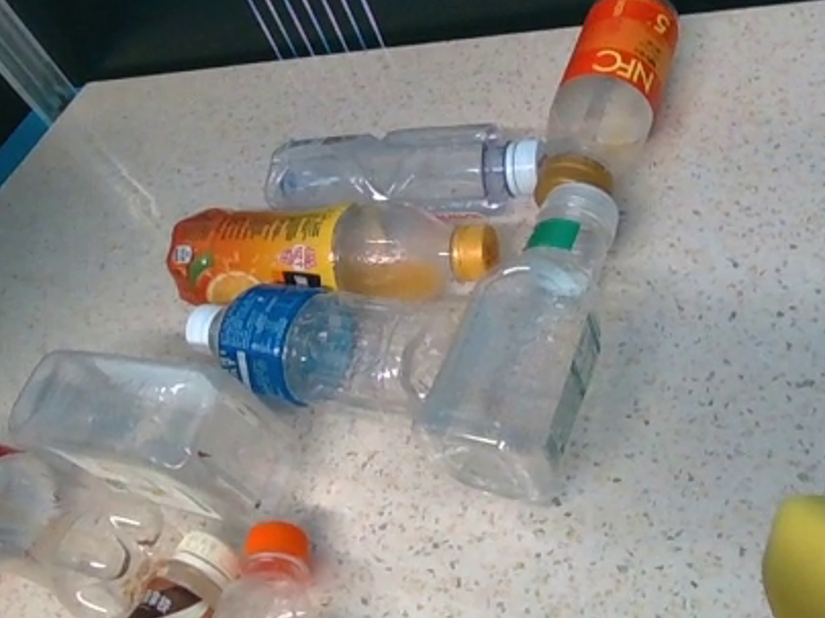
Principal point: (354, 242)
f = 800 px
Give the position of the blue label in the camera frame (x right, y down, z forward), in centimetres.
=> (-5.0, 3.9, 42.1)
